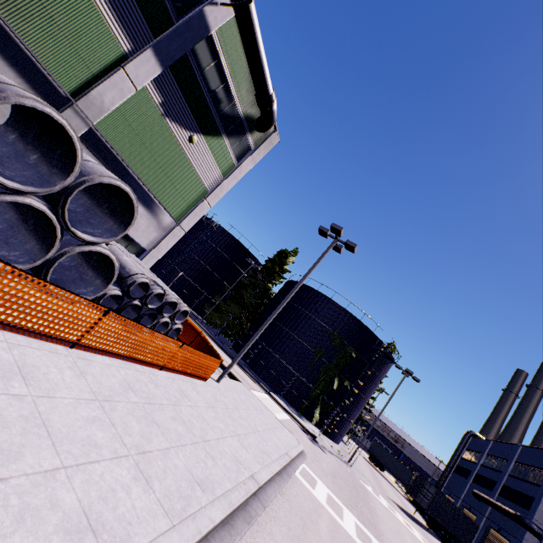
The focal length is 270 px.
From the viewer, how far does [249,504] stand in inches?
249

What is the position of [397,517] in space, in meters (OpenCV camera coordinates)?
(9.53, 18.64, 20.53)

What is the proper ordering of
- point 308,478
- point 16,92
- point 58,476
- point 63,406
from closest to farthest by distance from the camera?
point 58,476 → point 63,406 → point 16,92 → point 308,478

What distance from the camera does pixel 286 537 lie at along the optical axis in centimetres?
646

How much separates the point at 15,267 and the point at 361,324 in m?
31.3

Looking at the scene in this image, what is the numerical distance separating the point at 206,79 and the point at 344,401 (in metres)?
31.8

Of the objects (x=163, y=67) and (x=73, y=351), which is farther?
(x=163, y=67)

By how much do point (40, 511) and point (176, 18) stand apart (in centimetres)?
1662

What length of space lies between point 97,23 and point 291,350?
95.1 feet

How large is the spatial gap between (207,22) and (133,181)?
8331 mm

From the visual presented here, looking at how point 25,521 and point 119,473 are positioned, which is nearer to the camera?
point 25,521

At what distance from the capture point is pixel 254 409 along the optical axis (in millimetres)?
14070

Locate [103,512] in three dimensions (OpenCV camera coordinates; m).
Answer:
(-2.02, 2.91, 3.28)

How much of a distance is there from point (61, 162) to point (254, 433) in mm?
10892

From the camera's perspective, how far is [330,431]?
30047 mm

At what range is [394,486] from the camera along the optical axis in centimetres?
4347

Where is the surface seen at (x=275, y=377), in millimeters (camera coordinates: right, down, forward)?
(421, 11729, 29906)

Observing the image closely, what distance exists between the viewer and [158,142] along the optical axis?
46.7ft

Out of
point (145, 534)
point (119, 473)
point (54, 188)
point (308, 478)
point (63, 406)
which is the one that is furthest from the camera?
point (308, 478)

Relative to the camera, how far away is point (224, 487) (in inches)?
225

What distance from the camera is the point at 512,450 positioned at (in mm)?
36594

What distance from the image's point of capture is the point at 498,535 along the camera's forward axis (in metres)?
30.3

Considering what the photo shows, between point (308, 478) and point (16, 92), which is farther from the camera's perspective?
point (308, 478)
